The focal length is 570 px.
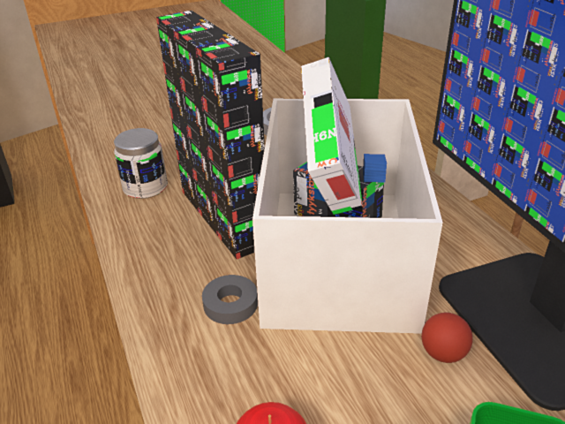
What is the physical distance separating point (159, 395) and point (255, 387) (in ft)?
0.351

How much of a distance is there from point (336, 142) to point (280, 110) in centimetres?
23.2

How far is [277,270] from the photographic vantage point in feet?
2.136

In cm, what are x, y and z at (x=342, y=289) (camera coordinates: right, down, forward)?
(6.9, 9.0, 66.2)

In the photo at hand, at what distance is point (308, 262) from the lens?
2.103 feet

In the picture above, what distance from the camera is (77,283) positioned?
6.604 feet

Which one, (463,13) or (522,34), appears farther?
(463,13)

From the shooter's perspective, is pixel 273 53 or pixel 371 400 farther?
pixel 273 53

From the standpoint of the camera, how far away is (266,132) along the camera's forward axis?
1109mm

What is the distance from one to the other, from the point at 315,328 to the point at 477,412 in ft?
0.738

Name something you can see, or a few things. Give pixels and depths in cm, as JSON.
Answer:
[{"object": "jar", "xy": [140, 162], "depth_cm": 90.0}, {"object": "block", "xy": [374, 168], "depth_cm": 76.0}, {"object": "box", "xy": [330, 138], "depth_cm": 65.3}]

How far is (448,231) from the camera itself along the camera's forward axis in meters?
0.857

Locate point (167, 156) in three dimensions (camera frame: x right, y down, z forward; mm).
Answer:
(-213, -102, 1056)

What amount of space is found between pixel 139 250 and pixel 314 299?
30.1 cm

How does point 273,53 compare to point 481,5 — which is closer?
point 481,5

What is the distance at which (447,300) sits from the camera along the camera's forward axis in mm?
737

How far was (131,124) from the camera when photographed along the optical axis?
1165 mm

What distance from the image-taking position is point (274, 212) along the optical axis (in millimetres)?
830
